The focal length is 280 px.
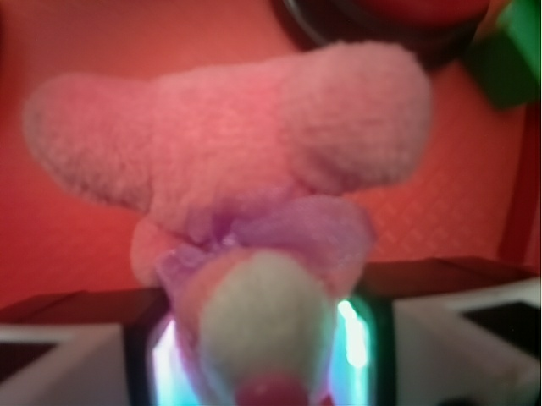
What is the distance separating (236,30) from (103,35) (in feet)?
0.184

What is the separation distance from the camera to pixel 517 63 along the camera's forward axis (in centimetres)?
9.4

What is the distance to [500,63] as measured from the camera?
10.0 cm

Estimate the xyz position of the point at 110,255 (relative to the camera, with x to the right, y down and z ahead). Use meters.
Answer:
(-0.061, 0.020, 0.114)

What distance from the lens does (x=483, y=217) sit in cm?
11.8

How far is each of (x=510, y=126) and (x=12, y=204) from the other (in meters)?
0.225

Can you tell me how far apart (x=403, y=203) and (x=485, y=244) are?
4.5cm

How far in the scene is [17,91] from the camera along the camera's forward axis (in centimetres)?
10.9

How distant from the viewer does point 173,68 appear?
112 mm

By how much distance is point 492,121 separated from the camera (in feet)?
0.383

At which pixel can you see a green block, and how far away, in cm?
[508, 51], 9.4 cm

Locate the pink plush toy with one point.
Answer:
[238, 161]

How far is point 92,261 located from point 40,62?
3.49 inches

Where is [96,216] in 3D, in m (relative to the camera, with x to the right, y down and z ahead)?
(-0.067, 0.004, 0.114)

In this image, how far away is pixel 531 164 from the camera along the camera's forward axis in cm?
11.3

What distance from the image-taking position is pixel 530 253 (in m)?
0.108
